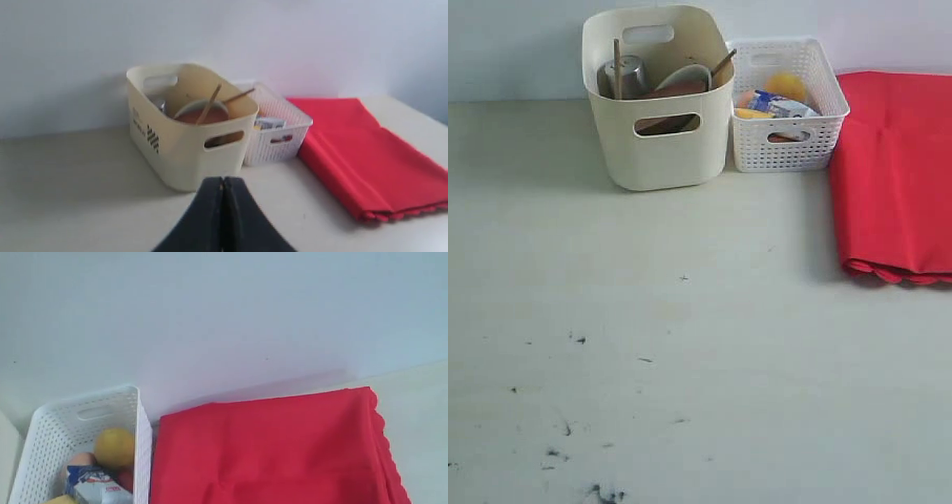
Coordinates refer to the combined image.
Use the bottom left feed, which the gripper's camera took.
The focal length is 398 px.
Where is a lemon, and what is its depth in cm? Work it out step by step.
Pixel: (113, 448)
Edge pixels: (113, 469), (115, 427)
Span in pixels = √((115 − 113)² + (469 − 427)²) = 42 px
Actual span ≈ 5.4 cm
Distance = focal length × actual span ÷ span in pixels = 398 × 5.4 ÷ 42 = 51.2 cm
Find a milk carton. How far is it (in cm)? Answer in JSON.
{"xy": [100, 495], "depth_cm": 44.3}
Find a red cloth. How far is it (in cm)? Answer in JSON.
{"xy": [289, 469], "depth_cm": 49.9}
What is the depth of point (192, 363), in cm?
53.0
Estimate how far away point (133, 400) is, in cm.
54.8
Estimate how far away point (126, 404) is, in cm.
55.2
